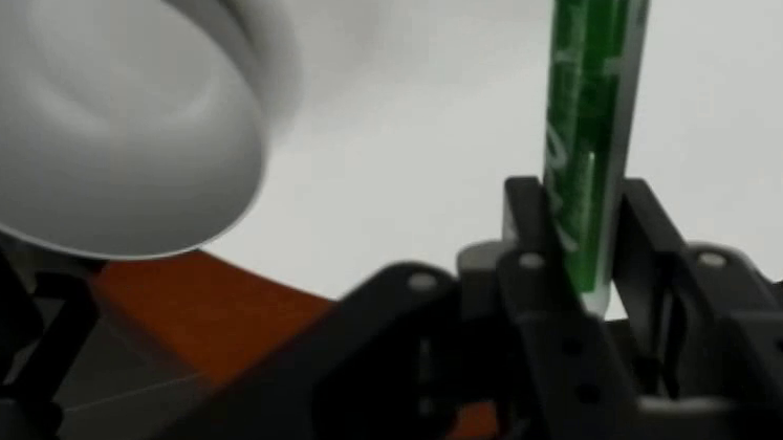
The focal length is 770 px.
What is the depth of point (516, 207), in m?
0.155
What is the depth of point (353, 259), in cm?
49.0
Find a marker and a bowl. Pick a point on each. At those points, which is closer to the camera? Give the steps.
Marker: at (601, 37), depth ~ 12.7 cm
Bowl: at (61, 102), depth ~ 40.7 cm
Compare the depths: 12.7 < 40.7
Closer to the camera: marker
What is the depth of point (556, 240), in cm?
13.7
